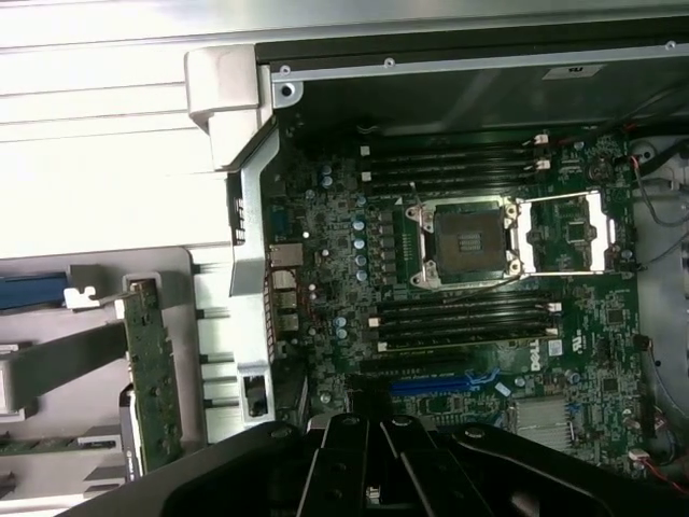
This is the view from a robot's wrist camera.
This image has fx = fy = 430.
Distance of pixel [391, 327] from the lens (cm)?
about 34.7 centimetres

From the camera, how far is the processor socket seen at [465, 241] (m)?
about 0.351 metres

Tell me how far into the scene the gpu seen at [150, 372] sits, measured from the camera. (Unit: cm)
about 30.9 centimetres

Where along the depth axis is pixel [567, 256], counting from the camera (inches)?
about 14.0 inches

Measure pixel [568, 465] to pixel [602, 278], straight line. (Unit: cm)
about 32.2 centimetres

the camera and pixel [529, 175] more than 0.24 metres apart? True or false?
true

